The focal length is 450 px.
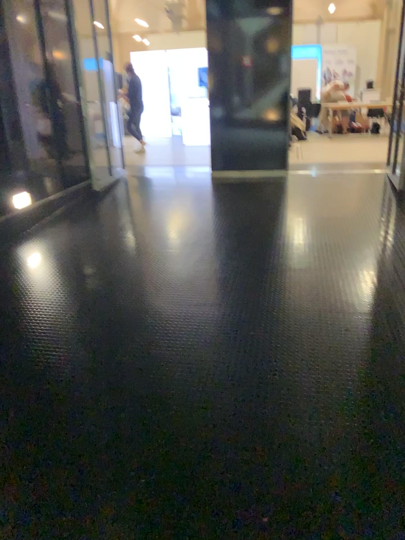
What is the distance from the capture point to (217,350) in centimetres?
251

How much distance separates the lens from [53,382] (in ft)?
7.66

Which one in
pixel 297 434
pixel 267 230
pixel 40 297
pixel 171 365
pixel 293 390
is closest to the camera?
pixel 297 434

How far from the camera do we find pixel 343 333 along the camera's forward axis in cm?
260

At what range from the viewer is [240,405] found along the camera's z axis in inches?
82.9

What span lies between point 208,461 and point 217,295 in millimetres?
1430

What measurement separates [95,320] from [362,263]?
6.63 ft

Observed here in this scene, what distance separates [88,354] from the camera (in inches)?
100

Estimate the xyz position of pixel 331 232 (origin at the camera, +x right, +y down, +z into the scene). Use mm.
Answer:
(1162, -331, 4086)

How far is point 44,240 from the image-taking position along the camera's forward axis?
438 cm

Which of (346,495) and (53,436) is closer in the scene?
(346,495)

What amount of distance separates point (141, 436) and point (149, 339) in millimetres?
756

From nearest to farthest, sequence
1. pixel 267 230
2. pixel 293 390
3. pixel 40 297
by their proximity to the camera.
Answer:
pixel 293 390, pixel 40 297, pixel 267 230

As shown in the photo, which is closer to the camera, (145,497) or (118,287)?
(145,497)

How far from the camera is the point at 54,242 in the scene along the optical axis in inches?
169

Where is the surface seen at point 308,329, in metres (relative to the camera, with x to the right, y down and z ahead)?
(0.62, 0.36, 2.67)

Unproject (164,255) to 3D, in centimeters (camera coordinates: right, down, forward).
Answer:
(-33, -11, 381)

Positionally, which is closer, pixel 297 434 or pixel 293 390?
pixel 297 434

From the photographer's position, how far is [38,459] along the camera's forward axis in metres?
1.86

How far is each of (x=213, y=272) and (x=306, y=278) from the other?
70cm

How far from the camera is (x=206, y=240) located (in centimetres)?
406

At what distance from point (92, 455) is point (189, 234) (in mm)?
2628

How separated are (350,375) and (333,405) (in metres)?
0.24
